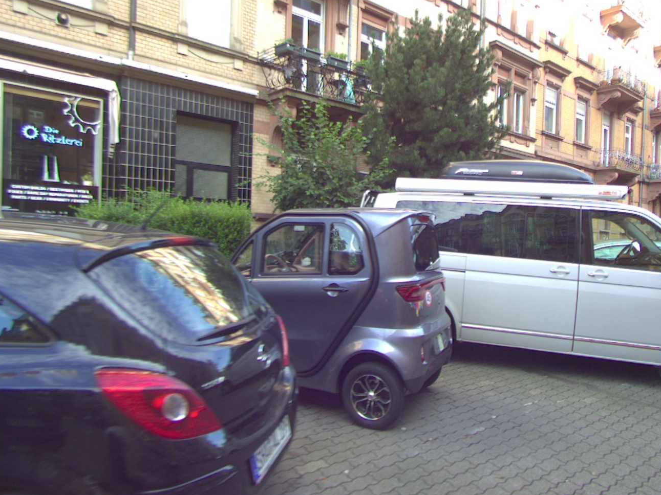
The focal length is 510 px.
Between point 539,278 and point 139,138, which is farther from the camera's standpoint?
point 139,138

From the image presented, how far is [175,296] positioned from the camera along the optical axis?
2.47 metres

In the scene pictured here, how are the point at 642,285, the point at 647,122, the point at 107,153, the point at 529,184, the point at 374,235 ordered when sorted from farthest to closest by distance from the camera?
the point at 647,122 → the point at 107,153 → the point at 529,184 → the point at 642,285 → the point at 374,235

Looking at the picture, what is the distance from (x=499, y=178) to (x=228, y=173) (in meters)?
7.86

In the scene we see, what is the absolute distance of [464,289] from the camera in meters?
5.62

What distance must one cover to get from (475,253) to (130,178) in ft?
25.4

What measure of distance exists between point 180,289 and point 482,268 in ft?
12.5

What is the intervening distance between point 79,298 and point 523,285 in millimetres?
4299

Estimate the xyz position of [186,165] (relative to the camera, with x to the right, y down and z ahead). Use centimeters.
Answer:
(-321, -176, 1164)

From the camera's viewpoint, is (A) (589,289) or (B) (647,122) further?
(B) (647,122)

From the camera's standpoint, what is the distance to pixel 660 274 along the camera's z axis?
498 cm

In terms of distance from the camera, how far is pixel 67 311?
2890 mm

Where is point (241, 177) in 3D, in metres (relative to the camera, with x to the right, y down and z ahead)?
(-2.08, -1.59, 12.17)

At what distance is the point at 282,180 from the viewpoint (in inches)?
419

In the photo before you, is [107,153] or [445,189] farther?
[107,153]

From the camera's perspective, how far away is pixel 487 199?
5675 mm

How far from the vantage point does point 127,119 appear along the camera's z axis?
34.7ft

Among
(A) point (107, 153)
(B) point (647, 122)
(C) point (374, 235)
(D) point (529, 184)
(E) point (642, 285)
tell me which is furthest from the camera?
(B) point (647, 122)

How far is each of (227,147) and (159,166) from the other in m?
1.95

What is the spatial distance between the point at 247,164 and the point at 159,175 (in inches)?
82.2

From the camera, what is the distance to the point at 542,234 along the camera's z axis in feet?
17.7

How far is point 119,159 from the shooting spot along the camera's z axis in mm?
10620

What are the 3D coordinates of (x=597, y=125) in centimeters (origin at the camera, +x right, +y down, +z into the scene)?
(1276, -561, 2340)
